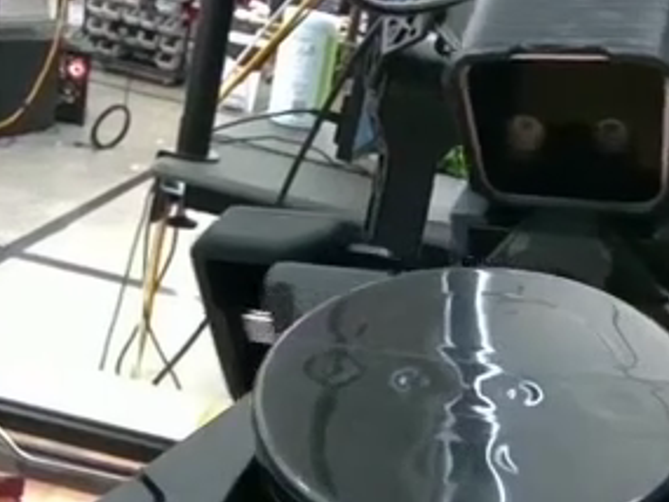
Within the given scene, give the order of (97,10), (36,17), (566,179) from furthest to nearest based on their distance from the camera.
(97,10) > (36,17) > (566,179)

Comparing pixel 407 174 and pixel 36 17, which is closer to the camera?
pixel 407 174

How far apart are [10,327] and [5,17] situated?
2.819 metres

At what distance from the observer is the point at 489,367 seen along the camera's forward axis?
78 millimetres

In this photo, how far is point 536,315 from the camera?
0.279 feet

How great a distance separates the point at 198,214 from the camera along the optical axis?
1207mm

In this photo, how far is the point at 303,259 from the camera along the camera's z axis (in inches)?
7.23

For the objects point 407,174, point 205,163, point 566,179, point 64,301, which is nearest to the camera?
point 566,179

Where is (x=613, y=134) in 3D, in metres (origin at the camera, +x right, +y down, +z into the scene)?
(0.059, -0.024, 0.155)

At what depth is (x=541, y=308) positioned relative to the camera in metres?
0.087

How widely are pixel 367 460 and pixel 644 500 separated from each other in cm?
2.5

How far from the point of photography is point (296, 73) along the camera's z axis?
142.6 cm

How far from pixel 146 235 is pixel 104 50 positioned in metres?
4.733

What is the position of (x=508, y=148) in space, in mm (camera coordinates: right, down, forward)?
(39, -23, 168)

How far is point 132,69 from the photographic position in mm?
5640

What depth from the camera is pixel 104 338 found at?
2.706 m

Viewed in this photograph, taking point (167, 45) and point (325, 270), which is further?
point (167, 45)

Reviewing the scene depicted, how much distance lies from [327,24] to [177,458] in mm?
1330

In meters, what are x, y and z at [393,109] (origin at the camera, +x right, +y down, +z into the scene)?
(0.044, -0.102, 0.552)

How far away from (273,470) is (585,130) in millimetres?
114

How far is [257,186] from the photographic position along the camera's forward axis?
1.086 meters

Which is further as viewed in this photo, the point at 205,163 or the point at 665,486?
the point at 205,163

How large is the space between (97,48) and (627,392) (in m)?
5.901
